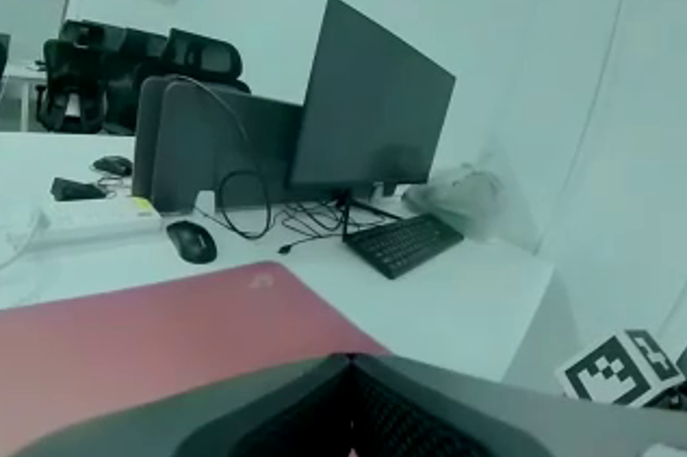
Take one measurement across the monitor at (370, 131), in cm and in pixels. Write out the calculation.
Actual size ~ 35.5 cm
Edge pixels: (358, 187), (392, 35)
Size in the image = sqrt((392 - 358)**2 + (187 - 35)**2) = 156 px
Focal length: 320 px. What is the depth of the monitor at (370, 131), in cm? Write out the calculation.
Distance = focal length * actual size / size in the image = 320 * 35.5 / 156 = 72.8 cm
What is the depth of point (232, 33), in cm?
215.4
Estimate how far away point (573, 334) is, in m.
0.947
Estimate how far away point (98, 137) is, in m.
0.882
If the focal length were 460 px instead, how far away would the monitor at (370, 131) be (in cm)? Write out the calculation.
Distance = focal length * actual size / size in the image = 460 * 35.5 / 156 = 104.7 cm
